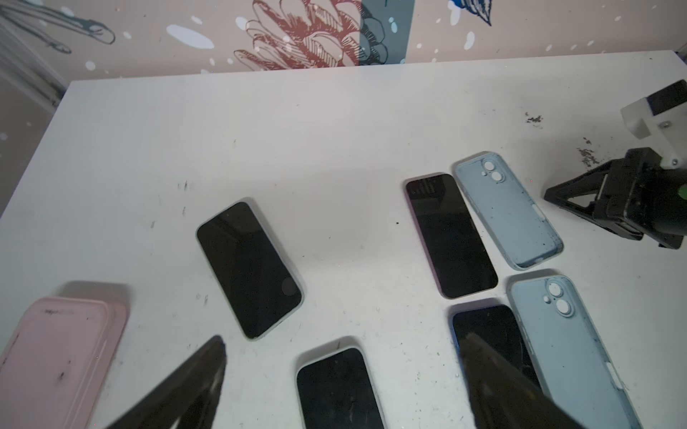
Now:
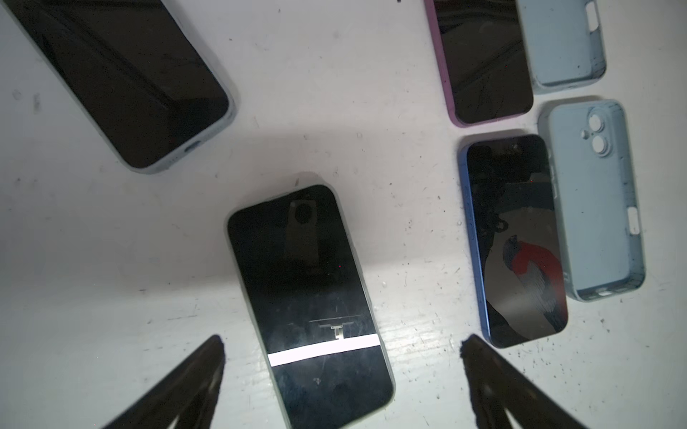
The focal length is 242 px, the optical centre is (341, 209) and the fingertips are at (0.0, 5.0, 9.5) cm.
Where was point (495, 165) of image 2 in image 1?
[477, 326]
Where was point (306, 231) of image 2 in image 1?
[344, 381]
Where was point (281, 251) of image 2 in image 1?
[328, 397]
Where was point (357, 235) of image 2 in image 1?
[380, 384]
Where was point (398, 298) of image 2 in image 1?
out of view
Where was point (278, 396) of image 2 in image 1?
out of view
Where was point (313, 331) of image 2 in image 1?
out of view
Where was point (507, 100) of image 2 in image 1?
[478, 279]
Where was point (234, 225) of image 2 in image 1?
[300, 377]
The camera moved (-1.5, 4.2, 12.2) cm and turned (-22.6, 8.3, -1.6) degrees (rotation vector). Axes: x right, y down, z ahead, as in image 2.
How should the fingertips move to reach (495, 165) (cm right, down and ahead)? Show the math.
Match in image 1: (477, 326)
Lens distortion: small
Without the rotation = (477, 326) rotated by (22.6, -8.3, 1.6) degrees = (422, 221)
Disparity in x = 422 - 495 = -73 px
Pixels from centre = 422 - 341 = 81 px
Depth = (focal length * move right - pixels from centre * move ahead) / disparity = (242 * (-1.5) - 81 * 12.2) / (-73) = (-363 - 988.2) / (-73) = -1351.2 / (-73) = 18.5 cm
Right of the camera ~ 11.8 cm
Down from the camera ~ -3.2 cm
From the fingertips = (right, down, depth) - fingertips = (11.8, -3.2, 18.5) - (0.0, 5.0, 9.5) = (11.8, -8.2, 9.0) cm
Would the fingertips close on that exact spot? no
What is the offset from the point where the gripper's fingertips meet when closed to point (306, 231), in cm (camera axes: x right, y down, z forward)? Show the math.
Match in image 1: (344, 381)
Lens distortion: small, but non-square pixels can throw off triangulation
Estimated depth ~ 15.7 cm
Right of the camera = (x - centre x) * depth / focal length = (306 - 341) * 15.7 / 242 = -2.3 cm
Down from the camera = (y - centre y) * depth / focal length = (231 - 209) * 15.7 / 242 = 1.4 cm
From the fingertips = (right, down, depth) - fingertips = (-2.3, 1.4, 15.7) - (0.0, 5.0, 9.5) = (-2.3, -3.6, 6.2) cm
Would the fingertips close on that exact spot? no
